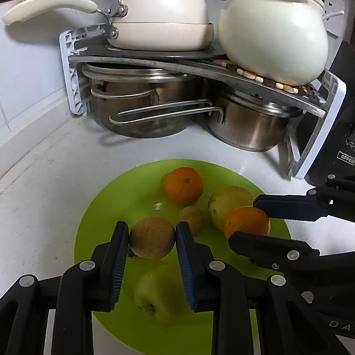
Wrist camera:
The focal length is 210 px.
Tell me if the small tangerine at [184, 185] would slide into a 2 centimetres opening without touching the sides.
No
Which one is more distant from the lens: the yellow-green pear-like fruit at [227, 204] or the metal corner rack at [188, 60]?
It's the metal corner rack.
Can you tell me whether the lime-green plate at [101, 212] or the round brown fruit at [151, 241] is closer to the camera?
The round brown fruit.
